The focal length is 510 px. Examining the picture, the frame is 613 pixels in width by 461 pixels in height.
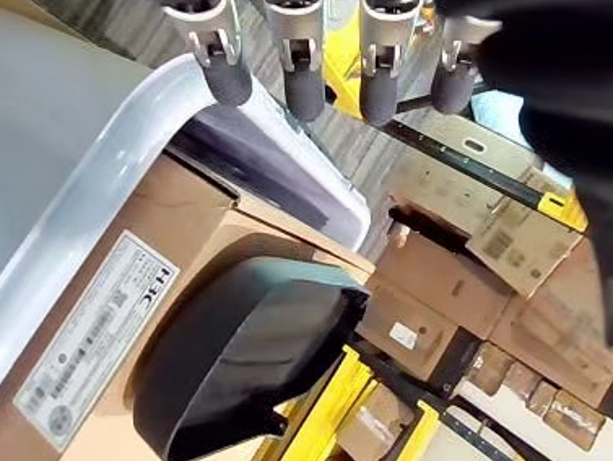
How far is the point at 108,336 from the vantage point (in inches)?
13.66

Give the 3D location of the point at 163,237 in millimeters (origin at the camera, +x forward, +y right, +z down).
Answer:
(343, -92, 4)

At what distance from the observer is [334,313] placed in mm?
517

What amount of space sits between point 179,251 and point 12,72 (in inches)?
7.96

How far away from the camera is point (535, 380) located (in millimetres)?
1800

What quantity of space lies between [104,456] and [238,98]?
0.30 meters

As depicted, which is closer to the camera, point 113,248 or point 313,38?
point 313,38

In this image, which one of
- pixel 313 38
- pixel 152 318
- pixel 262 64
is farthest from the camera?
pixel 262 64

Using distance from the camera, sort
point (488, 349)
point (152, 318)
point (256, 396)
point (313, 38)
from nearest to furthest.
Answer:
point (313, 38) < point (152, 318) < point (256, 396) < point (488, 349)

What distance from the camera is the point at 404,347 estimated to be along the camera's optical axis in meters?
1.97

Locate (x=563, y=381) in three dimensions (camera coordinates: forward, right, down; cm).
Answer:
(171.4, 89.0, 52.4)

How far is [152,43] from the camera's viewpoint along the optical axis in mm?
863

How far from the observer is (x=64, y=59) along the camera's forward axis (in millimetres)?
383

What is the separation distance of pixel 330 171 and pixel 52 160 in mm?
243

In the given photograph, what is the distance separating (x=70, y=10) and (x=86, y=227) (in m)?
0.56

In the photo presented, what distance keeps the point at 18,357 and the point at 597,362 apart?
5.929ft

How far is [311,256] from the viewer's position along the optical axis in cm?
44.5

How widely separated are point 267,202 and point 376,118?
19.4cm

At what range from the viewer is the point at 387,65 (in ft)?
0.52

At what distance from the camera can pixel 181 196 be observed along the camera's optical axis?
1.120 feet

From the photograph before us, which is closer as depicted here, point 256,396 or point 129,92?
point 129,92

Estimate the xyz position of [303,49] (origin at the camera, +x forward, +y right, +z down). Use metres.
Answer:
(0.156, -0.001, -0.056)

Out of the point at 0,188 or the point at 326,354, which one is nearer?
the point at 0,188
